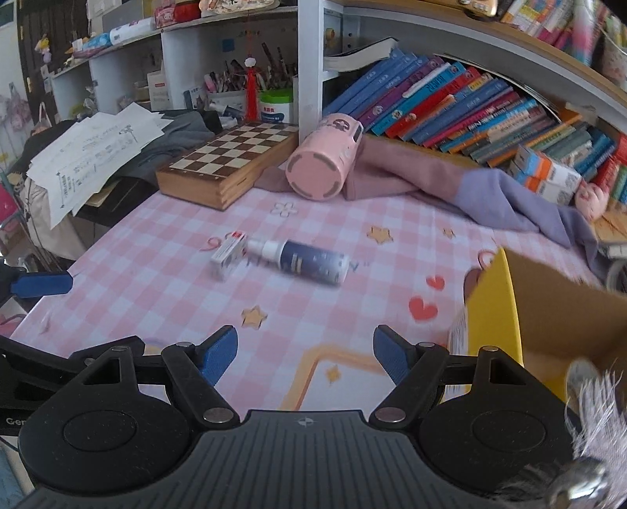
Is the point at x=99, y=306 nearer than 0.5 meters to the camera or not? Reply YES or NO.
YES.
How far into the scene is the point at x=552, y=320, counting from the camera in m? No need to be exact. Reply in plain English.
Estimated at 0.21 meters.
Which object lies further away from the lens, the point at x=101, y=453 or the point at x=499, y=364? Reply in plain English.
the point at x=499, y=364
I want to know how far the point at x=168, y=153 is from the camera. (Unit: m) No need to be exact. Reply in plain English.
0.48 meters from the camera.
